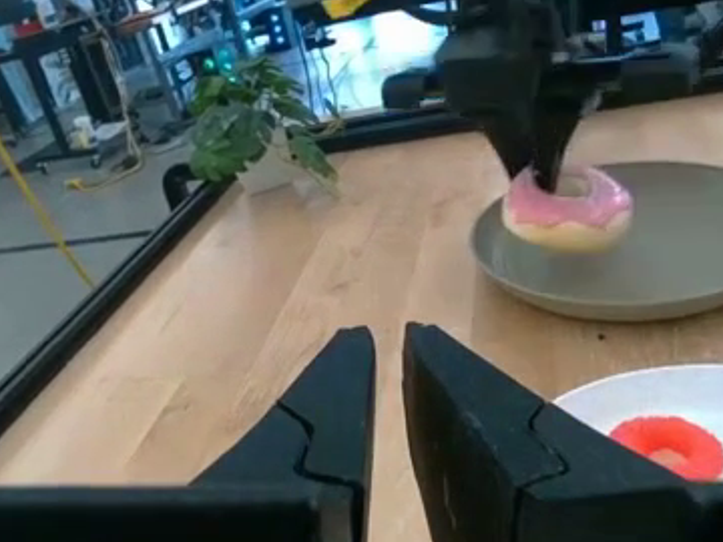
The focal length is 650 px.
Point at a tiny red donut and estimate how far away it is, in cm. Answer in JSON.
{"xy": [651, 434], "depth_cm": 27.5}
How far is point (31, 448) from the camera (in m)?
0.410
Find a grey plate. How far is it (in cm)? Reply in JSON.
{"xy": [719, 229], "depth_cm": 42.6}
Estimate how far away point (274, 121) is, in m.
0.709
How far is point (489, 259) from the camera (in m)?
0.446
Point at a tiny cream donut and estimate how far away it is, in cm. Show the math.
Position in the image: (577, 219)
Endpoints: (503, 210), (631, 210)
Size in the image = 631 - 503 = 128 px
True size ≈ 7.9 cm
Depth = focal length * true size / size in the image = 650 * 7.9 / 128 = 40.1 cm
